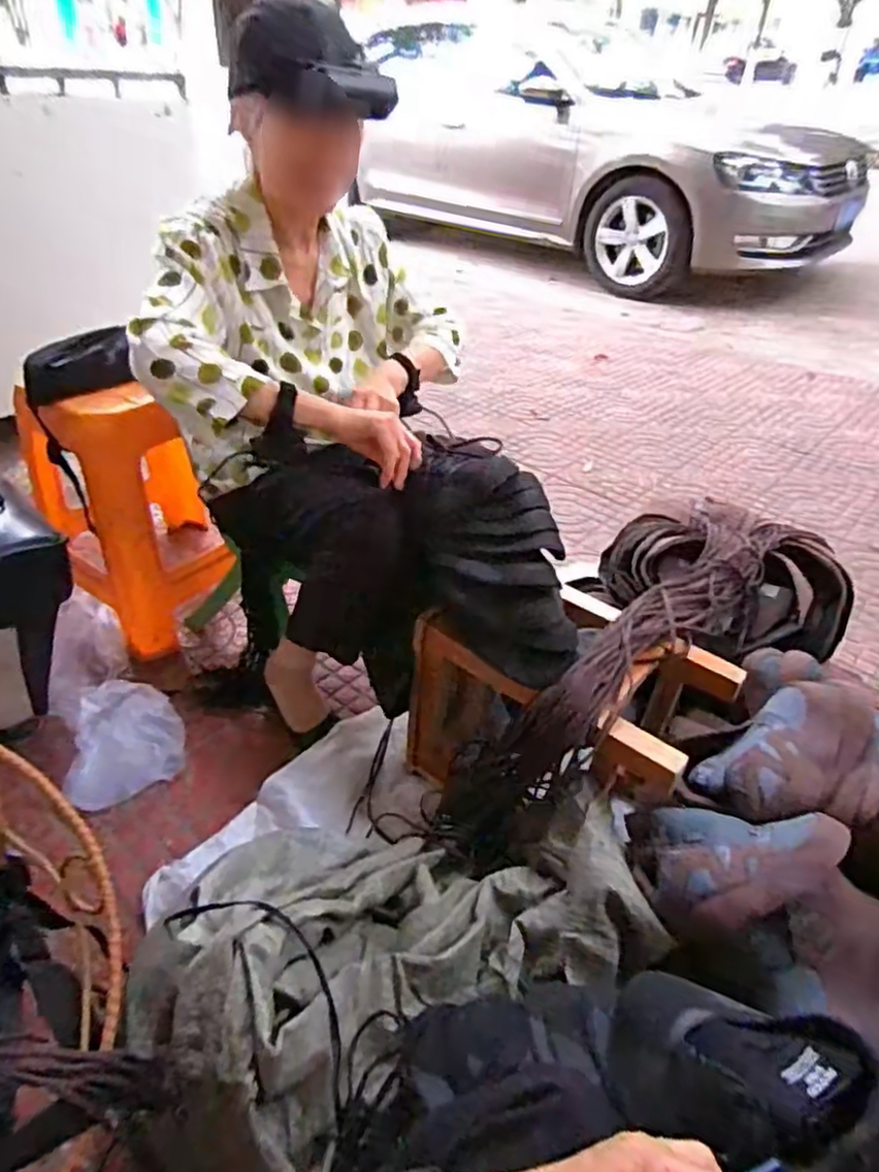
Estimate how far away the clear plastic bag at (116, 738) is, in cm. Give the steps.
Opposite edges: (117, 679), (117, 806)
Actual size ≈ 20.6 cm
Apparent size = 806 - 679 = 127 px
Focal length ≈ 670 px
Distance from the camera = focal length * actual size / apparent size = 670 * 20.6 / 127 = 108.7 cm
